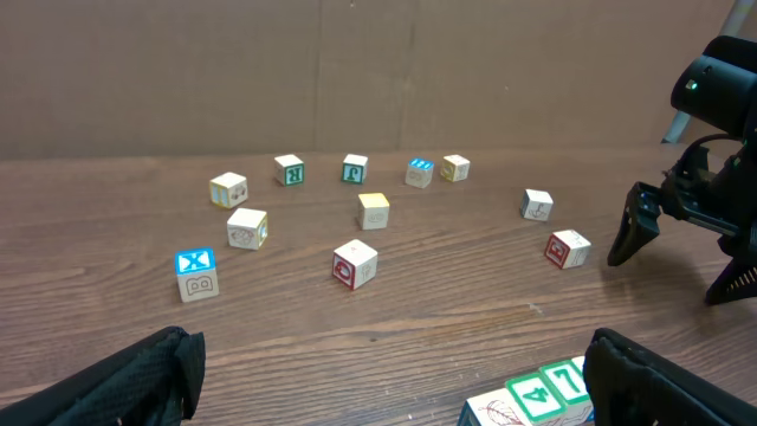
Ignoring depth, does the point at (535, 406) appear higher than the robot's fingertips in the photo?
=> no
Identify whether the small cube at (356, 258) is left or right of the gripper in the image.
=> left
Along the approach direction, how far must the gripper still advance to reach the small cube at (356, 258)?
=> approx. 226 mm
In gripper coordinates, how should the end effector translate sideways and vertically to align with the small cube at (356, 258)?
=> left by 21 mm; down by 117 mm
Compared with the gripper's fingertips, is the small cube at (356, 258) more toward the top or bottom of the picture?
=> top
